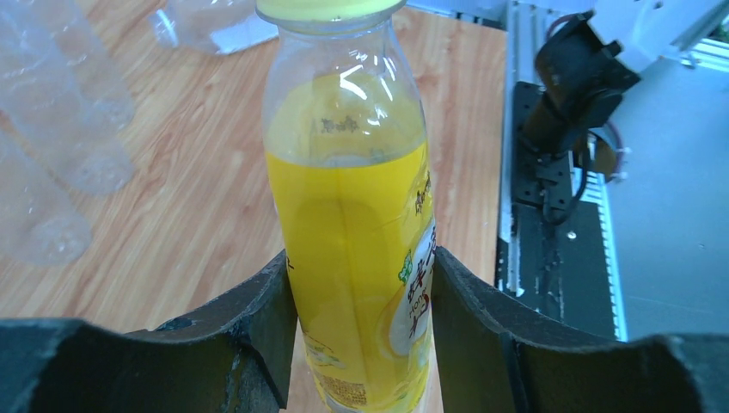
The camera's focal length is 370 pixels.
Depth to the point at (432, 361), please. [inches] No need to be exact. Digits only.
13

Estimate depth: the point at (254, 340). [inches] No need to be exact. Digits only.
3

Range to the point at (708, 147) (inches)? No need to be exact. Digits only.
20

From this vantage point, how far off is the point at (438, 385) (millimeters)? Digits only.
319

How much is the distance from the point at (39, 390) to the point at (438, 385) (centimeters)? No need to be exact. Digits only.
33

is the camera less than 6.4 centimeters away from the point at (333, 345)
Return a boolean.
False

